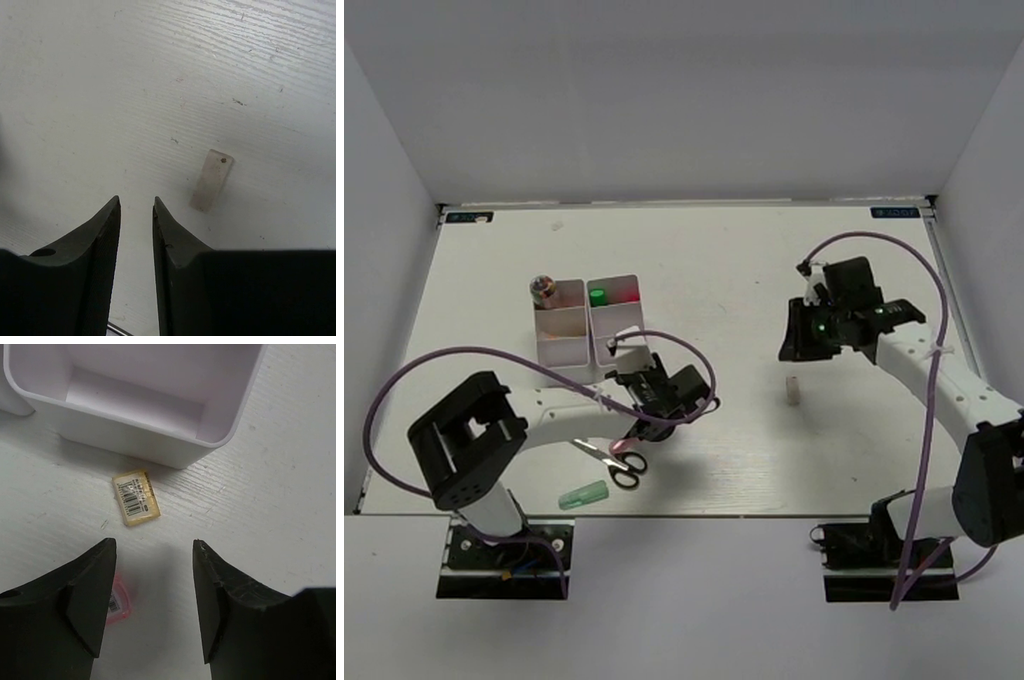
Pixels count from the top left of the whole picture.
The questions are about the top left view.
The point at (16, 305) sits 1.5 inches from the camera.
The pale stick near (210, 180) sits 9.2 inches from the camera.
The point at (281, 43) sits 7.9 inches from the camera.
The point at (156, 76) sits 9.2 inches from the camera.
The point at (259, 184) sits 9.2 inches from the camera.
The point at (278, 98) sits 8.3 inches from the camera.
